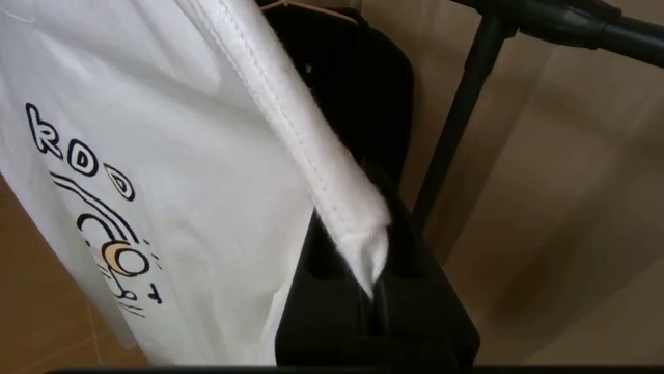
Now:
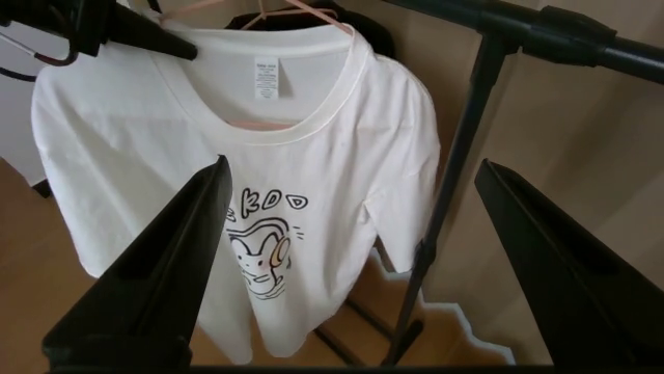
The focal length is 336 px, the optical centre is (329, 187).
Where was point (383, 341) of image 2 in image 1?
out of view
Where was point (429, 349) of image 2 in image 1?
out of view
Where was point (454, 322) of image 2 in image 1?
out of view
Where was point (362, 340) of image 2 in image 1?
out of view
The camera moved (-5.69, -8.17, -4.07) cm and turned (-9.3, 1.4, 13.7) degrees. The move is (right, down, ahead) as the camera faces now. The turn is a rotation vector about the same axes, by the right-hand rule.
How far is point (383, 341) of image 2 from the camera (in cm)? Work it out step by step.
Same point in image 1: out of view, so can't triangulate
Depth by eye ≈ 122.0 cm
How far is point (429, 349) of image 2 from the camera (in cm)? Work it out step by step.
Same point in image 1: out of view, so can't triangulate
Depth by eye ≈ 120.0 cm
